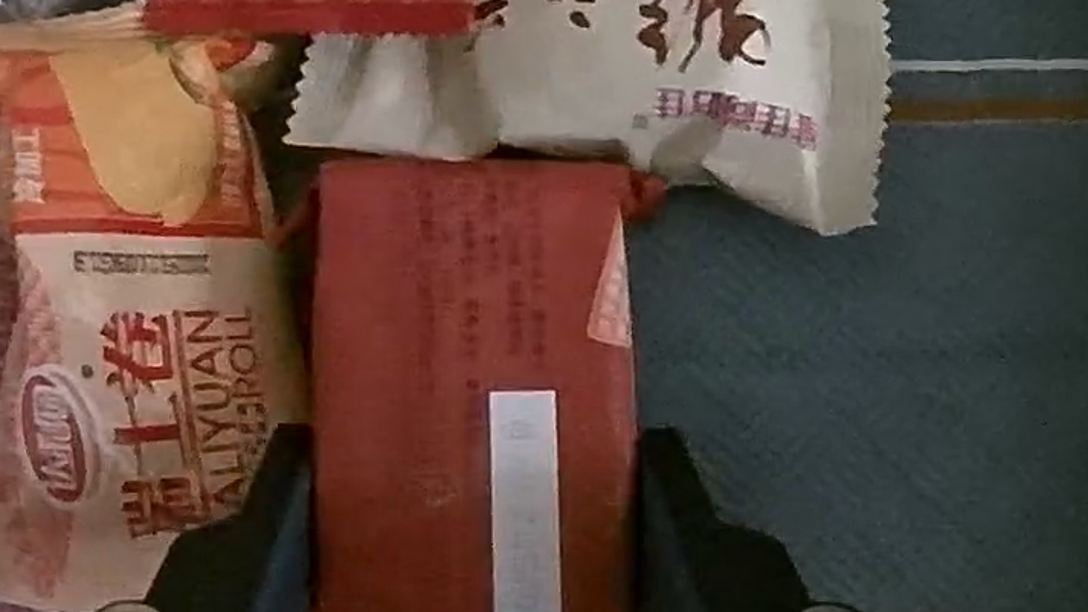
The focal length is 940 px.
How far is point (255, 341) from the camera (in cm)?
13.4
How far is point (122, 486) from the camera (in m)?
0.12
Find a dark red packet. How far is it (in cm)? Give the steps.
Pixel: (470, 411)
Endpoints: (314, 424), (639, 431)
Size in pixels = sqrt((639 - 314)^2 + (431 - 424)^2) = 325 px
Actual size: about 3.8 cm
Distance from the camera = focal length * actual size / size in pixels = 940 * 3.8 / 325 = 11.0 cm
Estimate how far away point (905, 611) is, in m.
0.11
